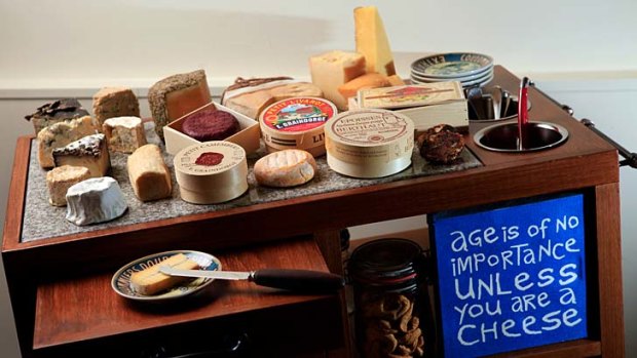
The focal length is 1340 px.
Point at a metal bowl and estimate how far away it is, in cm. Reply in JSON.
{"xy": [511, 136], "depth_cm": 208.3}
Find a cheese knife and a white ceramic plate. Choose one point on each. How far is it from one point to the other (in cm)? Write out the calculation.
Cheese knife: at (270, 278), depth: about 171.1 cm
White ceramic plate: at (154, 260), depth: about 179.2 cm
Offset across the image: about 15.9 cm
Depth offset = 179.2 - 171.1 = 8.1 cm
Straight-line distance = sqrt(offset across the image^2 + depth offset^2) = sqrt(15.9^2 + 8.1^2) = 17.8 cm
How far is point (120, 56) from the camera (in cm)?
239.7
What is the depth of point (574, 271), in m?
2.015
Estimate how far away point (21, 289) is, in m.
1.820
